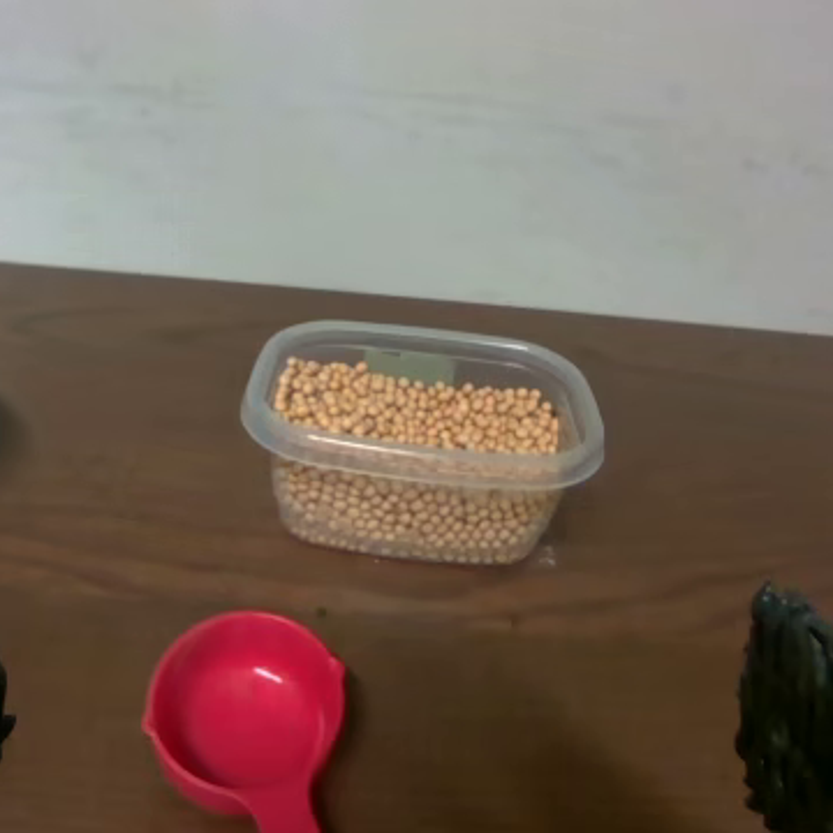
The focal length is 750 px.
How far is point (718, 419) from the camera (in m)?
0.49
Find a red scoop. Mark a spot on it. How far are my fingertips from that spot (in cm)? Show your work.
Where the fingertips would meet: pixel (354, 688), depth: about 9.5 cm
Red scoop: pixel (241, 711), depth: about 26.2 cm
Ahead = object depth - fingertip depth = 26.2 - 9.5 = 16.7 cm
Right of the fingertips: about -4.0 cm
Down from the fingertips: about 7.0 cm
Total distance = sqrt(ahead^2 + right^2 + down^2) = sqrt(16.7^2 + (-4.0)^2 + 7.0^2) = 18.5 cm
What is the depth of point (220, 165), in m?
0.56
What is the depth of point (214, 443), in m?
0.42
